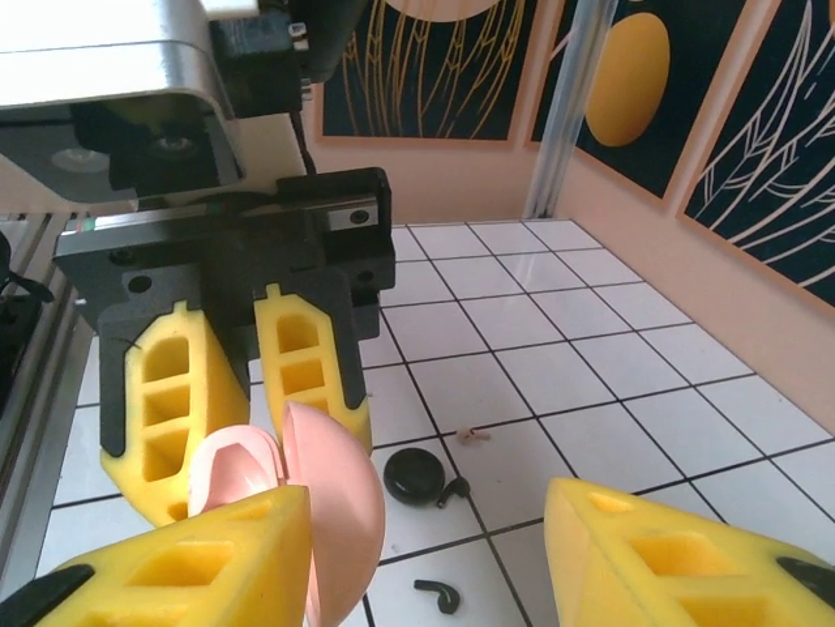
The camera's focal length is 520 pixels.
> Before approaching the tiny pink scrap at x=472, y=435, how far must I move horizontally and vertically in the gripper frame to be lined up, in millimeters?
47 millimeters to the right, 227 millimeters down
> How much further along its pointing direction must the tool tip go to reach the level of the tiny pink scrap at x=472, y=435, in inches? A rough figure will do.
12 inches
